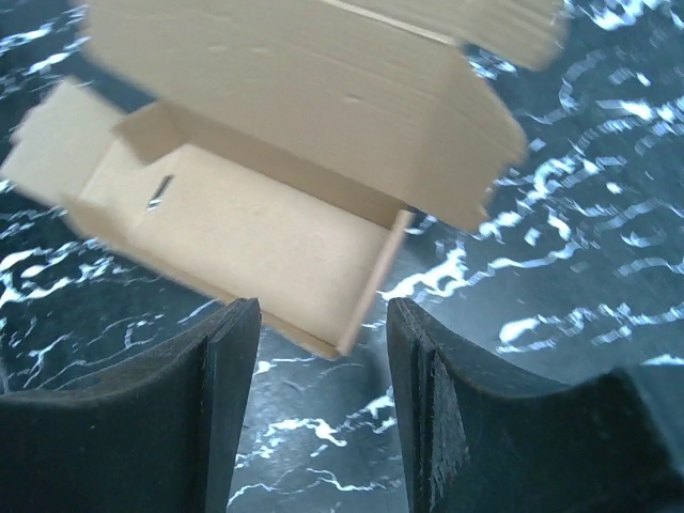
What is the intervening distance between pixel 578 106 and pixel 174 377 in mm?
333

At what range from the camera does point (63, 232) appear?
311 mm

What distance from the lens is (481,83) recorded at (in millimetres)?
172

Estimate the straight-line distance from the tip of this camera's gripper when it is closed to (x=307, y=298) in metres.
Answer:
0.138

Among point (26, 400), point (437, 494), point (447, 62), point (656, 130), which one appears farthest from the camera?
point (656, 130)

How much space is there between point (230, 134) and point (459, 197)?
155mm

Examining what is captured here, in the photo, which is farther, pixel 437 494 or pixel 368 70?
pixel 368 70

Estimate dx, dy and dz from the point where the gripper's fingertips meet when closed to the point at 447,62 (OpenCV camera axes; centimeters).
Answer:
(5.2, -10.1, 2.8)

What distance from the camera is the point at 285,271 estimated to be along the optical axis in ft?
0.955

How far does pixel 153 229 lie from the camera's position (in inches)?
12.01

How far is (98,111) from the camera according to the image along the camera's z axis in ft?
1.007

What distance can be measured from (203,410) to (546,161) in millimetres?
287

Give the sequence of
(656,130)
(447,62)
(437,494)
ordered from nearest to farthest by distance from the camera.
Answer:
(437,494) → (447,62) → (656,130)

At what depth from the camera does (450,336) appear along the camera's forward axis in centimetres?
10.4

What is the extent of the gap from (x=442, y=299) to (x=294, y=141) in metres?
0.139

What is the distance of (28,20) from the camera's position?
14.16 inches

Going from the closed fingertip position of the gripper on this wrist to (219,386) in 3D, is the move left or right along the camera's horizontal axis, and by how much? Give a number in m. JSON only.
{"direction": "left", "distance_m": 0.024}

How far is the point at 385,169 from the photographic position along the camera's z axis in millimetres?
227

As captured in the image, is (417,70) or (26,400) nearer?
(26,400)

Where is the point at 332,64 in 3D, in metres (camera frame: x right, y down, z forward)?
(-0.005, -0.094, 0.201)

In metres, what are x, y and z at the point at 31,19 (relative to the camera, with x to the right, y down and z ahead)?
(-0.269, -0.208, 0.360)

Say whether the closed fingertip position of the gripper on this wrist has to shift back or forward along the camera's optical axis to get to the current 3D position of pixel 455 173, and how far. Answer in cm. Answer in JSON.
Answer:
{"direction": "forward", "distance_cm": 4.8}

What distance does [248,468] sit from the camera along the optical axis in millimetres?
264

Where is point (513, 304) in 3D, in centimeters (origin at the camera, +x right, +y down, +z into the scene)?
(11.2, 2.9, 27.6)

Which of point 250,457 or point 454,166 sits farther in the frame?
point 250,457

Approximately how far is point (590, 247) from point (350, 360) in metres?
0.178

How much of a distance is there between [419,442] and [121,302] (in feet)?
0.849
